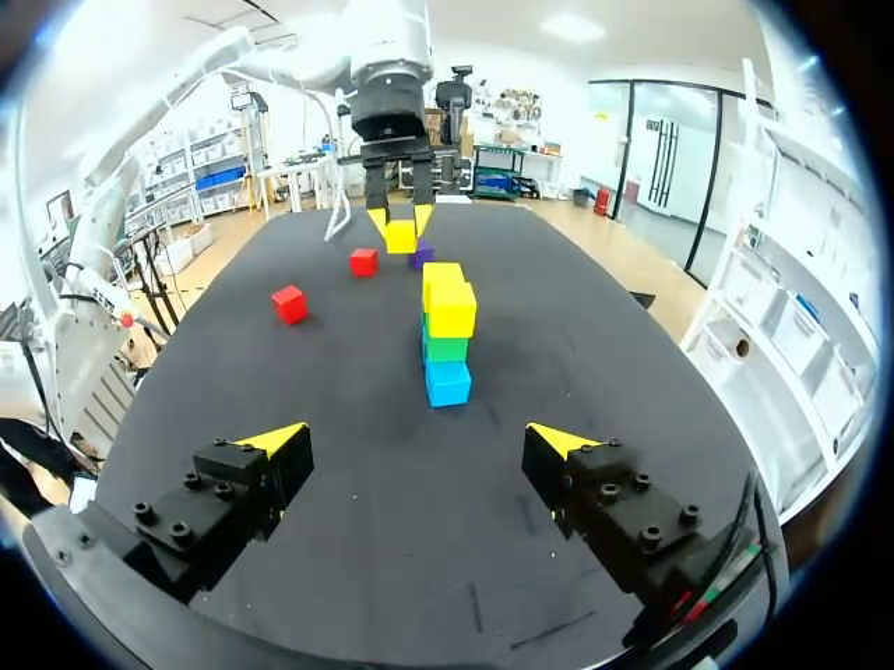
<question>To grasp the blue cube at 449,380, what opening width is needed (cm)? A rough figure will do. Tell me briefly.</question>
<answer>Approximately 3 cm.</answer>
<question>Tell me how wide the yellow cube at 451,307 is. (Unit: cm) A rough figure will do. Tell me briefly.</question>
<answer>Roughly 3 cm.</answer>
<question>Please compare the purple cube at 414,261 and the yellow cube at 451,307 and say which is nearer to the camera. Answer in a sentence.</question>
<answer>That would be the yellow cube.</answer>
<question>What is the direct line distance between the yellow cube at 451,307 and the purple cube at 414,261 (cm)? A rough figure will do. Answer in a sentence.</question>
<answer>My estimate is 23 cm.</answer>
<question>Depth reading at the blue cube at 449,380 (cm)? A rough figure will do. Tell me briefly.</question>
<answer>Roughly 22 cm.</answer>
